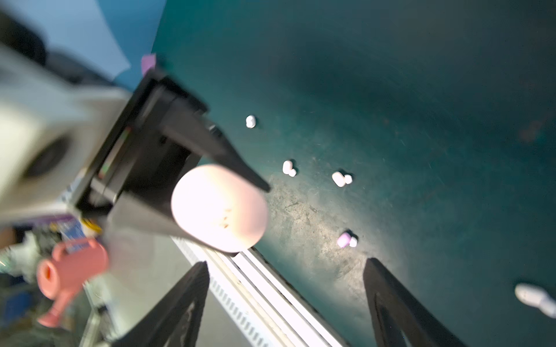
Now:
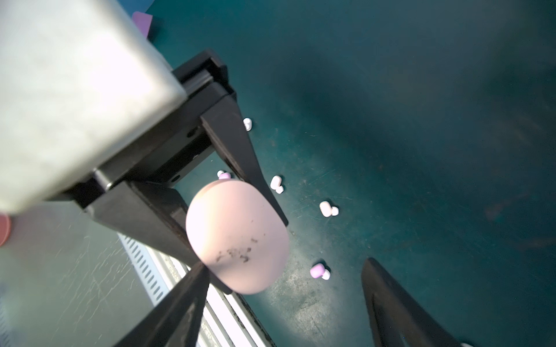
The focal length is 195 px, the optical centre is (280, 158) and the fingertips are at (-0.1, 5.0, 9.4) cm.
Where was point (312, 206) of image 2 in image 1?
[326, 180]
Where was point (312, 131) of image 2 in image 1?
[310, 108]
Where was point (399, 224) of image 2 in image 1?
[419, 174]
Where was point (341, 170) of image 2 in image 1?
[347, 137]
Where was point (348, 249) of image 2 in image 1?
[370, 212]
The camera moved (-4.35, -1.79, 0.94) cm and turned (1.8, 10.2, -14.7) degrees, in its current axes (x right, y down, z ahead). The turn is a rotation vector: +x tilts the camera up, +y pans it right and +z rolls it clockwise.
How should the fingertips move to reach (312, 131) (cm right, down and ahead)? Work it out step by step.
Match in image 1: (310, 108)
Lens distortion: small
Without the rotation = (310, 108) rotated by (-1.8, -10.2, 14.7) degrees = (286, 120)
Disparity in x = 286 − 312 = -26 px
Pixels from centre = 286 − 280 = 6 px
Depth = (focal length × move right − pixels from centre × move ahead) / disparity = (195 × (-4.35) − 6 × 0.94) / (-26) = (-848.25 − 5.64) / (-26) = -853.89 / (-26) = 32.8 cm
Right of the camera ≈ 5.4 cm
Down from the camera ≈ -4.2 cm
From the fingertips = (right, down, depth) − fingertips = (5.4, -4.2, 32.8) − (-0.1, 5.0, 9.4) = (5.5, -9.2, 23.4) cm
If I closed now, would that point be between the fingertips? no
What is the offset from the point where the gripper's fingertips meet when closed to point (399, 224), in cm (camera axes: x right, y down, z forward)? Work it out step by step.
Match in image 1: (419, 174)
Lens distortion: small
Without the rotation = (419, 174) rotated by (-1.8, -10.2, 14.7) degrees = (365, 206)
Disparity in x = 365 − 399 = -34 px
Pixels from centre = 365 − 280 = 85 px
Depth = (focal length × move right − pixels from centre × move ahead) / disparity = (195 × (-4.35) − 85 × 0.94) / (-34) = (-848.25 − 79.9) / (-34) = -928.15 / (-34) = 27.3 cm
Right of the camera ≈ 16.7 cm
Down from the camera ≈ 8.7 cm
From the fingertips = (right, down, depth) − fingertips = (16.7, 8.7, 27.3) − (-0.1, 5.0, 9.4) = (16.8, 3.7, 17.9) cm
If I closed now, would that point be between the fingertips? no
